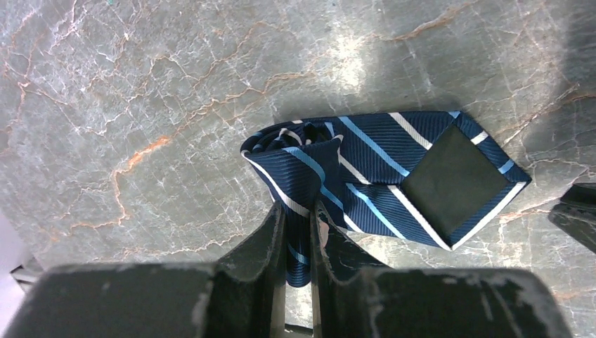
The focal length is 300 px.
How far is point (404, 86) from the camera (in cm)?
13.6
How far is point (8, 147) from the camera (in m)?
0.274
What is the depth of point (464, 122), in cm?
13.1
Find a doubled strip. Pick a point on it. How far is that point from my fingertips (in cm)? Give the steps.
Where the fingertips would meet: at (298, 208), depth ≈ 14.9 cm
Doubled strip: at (358, 133), depth ≈ 14.7 cm
Forward = object depth - fingertip depth = 14.7 - 14.9 = -0.2 cm
Right of the fingertips ≈ 2.9 cm
Down from the fingertips ≈ -3.6 cm
Straight-line distance = sqrt(forward^2 + right^2 + down^2) = sqrt((-0.2)^2 + 2.9^2 + (-3.6)^2) = 4.6 cm
